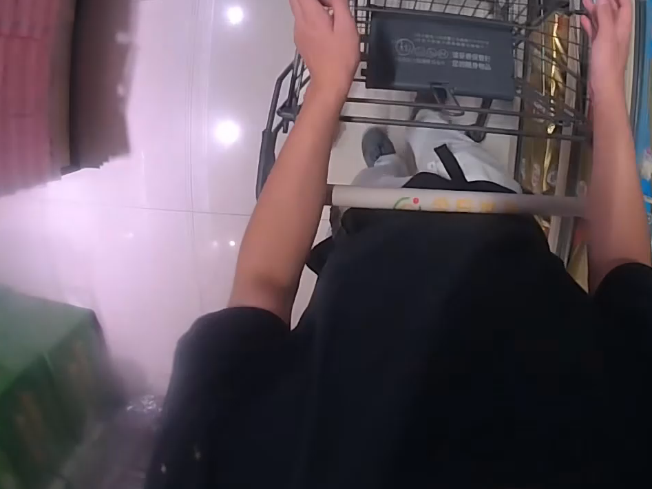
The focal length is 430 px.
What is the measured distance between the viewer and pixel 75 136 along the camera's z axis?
1.435 metres

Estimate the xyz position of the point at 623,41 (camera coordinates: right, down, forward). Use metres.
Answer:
(0.347, -0.237, 0.368)

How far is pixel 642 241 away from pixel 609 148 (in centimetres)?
11.3

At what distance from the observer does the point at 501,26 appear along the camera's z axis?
24.67 inches

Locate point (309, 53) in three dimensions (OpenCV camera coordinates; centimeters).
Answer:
(-2.5, -21.5, 44.9)

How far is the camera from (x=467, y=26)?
628 millimetres

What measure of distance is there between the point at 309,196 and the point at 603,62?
37.6cm

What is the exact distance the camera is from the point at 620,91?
14.93 inches

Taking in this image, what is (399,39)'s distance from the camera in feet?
2.098

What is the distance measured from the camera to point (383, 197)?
0.524 meters

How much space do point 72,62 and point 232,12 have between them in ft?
8.331

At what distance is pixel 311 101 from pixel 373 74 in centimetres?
24.6

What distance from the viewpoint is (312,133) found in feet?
1.488

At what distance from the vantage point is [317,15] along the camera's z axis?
42.2 cm

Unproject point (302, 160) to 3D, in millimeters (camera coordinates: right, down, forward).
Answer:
(-26, -89, 454)

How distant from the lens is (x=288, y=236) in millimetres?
444
